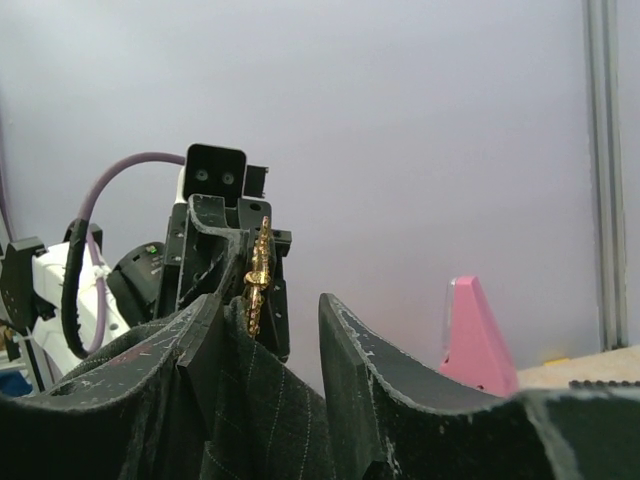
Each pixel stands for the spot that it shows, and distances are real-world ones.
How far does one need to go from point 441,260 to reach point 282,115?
0.37 m

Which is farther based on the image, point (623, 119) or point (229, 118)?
point (623, 119)

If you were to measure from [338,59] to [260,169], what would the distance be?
46.3 cm

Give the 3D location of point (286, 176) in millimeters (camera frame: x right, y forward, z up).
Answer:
(-57, 719, 105)

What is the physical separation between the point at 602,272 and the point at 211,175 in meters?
0.80

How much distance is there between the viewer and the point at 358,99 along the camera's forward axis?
2.342ft

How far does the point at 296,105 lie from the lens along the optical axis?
2.298 ft

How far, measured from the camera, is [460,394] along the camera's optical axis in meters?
0.07

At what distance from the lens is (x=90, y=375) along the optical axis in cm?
7.7

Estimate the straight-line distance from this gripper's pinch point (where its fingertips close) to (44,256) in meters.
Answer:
0.37

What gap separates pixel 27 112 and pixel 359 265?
1.955 ft

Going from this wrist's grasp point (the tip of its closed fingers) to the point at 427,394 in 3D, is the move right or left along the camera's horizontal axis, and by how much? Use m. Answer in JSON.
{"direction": "right", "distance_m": 0.035}

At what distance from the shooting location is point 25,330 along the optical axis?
1.528ft

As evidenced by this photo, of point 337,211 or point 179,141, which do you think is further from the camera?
point 337,211

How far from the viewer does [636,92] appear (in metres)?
0.72

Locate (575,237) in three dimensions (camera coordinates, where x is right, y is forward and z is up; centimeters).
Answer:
(45.6, 81.6, 0.4)

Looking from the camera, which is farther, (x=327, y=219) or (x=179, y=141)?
(x=327, y=219)

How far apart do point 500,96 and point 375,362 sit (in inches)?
30.21

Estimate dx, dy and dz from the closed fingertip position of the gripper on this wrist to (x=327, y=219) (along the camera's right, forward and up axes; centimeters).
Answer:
(2.8, 59.4, 5.6)

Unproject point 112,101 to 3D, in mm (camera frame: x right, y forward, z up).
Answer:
(-328, 655, 219)

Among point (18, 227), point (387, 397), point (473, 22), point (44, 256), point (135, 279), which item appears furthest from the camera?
point (473, 22)

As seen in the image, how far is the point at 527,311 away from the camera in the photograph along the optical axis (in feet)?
2.72

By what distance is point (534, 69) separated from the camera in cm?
74.8

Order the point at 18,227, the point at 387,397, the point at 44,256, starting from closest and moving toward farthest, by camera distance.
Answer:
the point at 387,397
the point at 44,256
the point at 18,227

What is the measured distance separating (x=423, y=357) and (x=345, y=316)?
74.5 centimetres

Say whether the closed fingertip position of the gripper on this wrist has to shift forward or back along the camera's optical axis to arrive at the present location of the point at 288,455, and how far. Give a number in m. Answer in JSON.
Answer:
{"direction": "back", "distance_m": 0.022}

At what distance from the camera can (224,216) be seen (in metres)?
0.25
